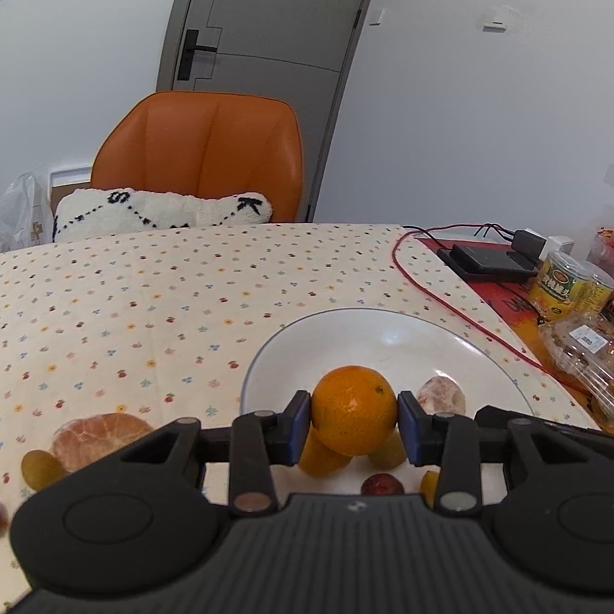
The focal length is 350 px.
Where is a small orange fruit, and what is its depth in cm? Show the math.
Location: (353, 404)
Endpoints: (354, 365), (354, 455)
Span in the image = 455 - 365 = 90 px
Actual span ~ 3.8 cm
Depth = focal length * actual span / span in the image = 350 * 3.8 / 90 = 14.8 cm
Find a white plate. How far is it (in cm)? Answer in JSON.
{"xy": [411, 350], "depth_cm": 28.9}
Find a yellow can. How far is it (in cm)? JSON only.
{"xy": [561, 280], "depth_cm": 42.7}
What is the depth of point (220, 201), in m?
0.621
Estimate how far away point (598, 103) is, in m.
0.588
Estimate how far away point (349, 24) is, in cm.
124.7
